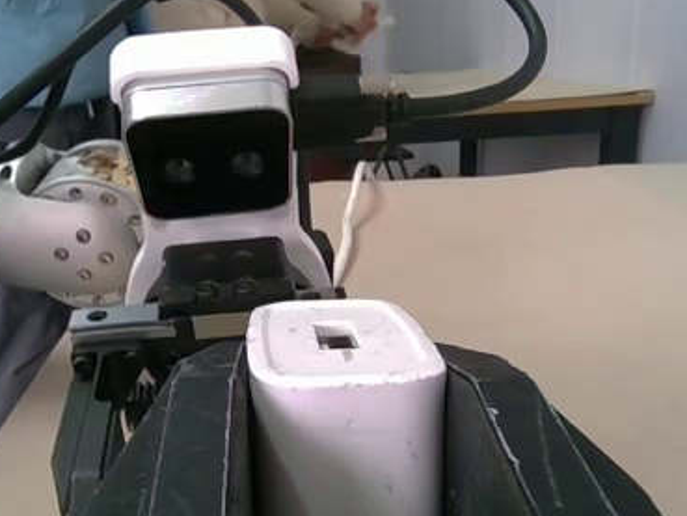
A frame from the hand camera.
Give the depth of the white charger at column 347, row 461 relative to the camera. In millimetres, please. ~77 mm
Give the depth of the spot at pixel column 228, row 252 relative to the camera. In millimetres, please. ~193 mm
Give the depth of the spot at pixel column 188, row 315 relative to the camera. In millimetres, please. ~171 mm
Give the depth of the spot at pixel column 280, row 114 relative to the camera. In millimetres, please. ~167 mm
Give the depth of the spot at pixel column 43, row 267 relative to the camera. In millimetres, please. ~264 mm
